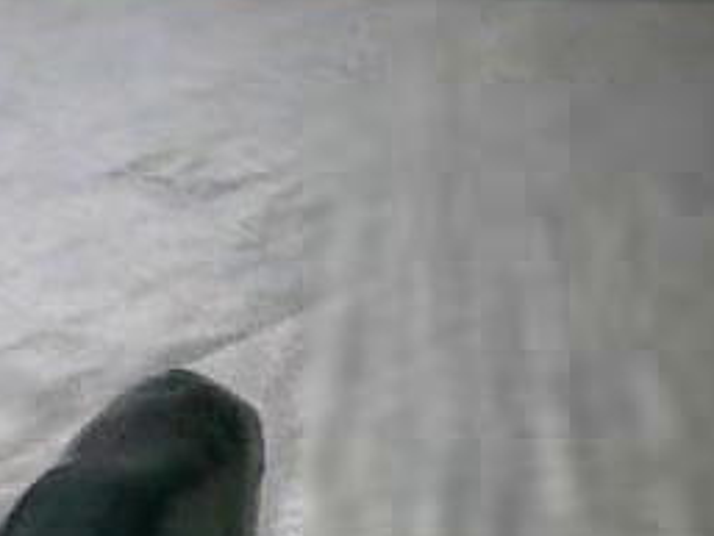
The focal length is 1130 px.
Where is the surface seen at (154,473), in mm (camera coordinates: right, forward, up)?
(-14, 80, -14)

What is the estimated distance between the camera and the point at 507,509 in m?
0.643

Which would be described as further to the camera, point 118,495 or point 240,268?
point 240,268

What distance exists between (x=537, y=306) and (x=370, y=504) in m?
0.244

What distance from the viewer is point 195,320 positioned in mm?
820

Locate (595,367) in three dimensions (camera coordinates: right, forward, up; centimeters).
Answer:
(16.3, 76.2, -6.9)

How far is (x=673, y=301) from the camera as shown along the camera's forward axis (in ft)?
2.724

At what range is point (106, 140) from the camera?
1.086m

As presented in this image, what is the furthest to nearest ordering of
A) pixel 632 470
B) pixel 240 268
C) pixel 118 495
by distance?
pixel 240 268
pixel 632 470
pixel 118 495

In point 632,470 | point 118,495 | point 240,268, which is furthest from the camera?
point 240,268

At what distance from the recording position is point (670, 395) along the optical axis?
28.85 inches

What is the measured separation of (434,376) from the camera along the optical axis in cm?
75.6

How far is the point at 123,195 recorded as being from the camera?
98.7 centimetres

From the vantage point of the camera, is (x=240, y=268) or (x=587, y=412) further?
(x=240, y=268)

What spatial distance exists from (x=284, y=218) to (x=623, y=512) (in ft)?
1.366

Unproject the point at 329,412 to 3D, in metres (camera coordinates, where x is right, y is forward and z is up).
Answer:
(-0.017, 0.725, -0.093)

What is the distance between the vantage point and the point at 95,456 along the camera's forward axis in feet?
0.266

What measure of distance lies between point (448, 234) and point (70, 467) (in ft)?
2.778

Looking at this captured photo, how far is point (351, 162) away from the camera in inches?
40.92

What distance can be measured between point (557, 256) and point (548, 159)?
0.589 feet

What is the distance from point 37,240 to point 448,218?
0.326 meters

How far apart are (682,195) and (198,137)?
44.5cm
